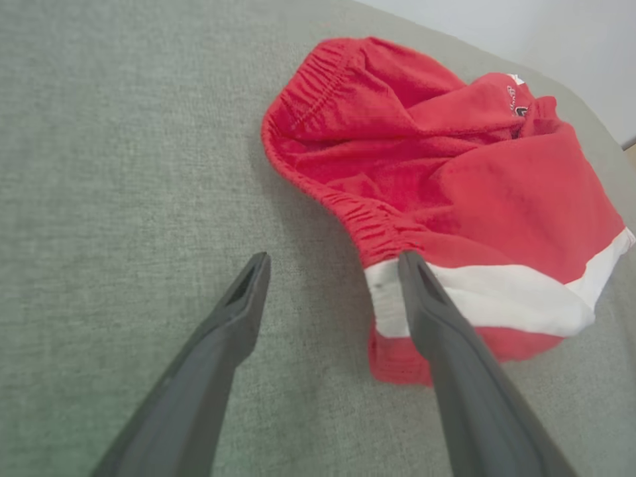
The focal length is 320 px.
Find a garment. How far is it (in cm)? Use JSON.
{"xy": [440, 161], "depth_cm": 17.7}
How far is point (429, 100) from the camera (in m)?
0.18
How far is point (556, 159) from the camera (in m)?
0.19
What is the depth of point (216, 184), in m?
0.14
